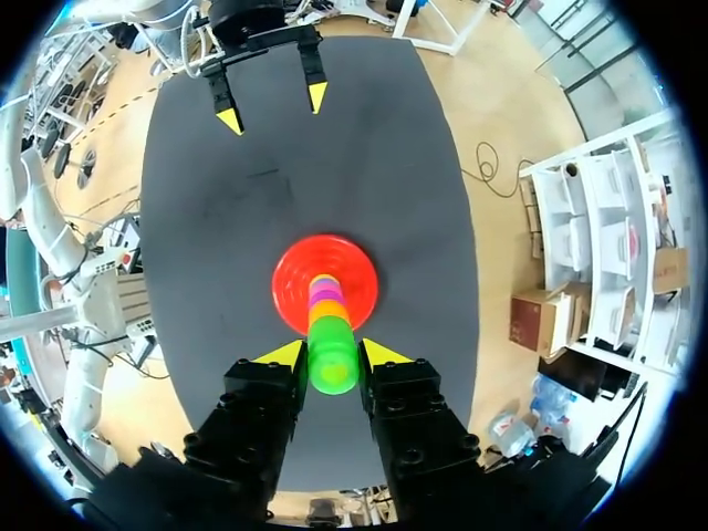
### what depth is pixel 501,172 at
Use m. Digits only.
1.122

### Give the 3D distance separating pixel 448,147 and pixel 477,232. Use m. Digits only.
0.918

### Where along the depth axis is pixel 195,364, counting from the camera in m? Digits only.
0.385

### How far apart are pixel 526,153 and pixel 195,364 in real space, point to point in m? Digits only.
2.000

